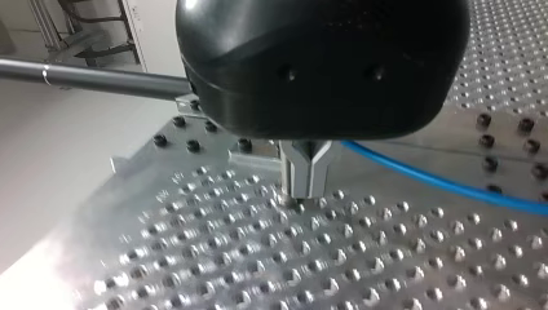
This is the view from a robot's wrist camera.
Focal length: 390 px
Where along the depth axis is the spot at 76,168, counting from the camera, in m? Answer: 1.479 meters.
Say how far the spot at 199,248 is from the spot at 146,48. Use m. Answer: Roughly 1.760 meters.
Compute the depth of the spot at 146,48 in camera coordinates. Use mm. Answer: That's 1796 millimeters.
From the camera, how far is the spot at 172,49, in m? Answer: Depth: 1.756 meters.
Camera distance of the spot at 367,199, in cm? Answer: Depth: 25.2 centimeters.
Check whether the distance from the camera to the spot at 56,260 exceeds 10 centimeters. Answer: yep
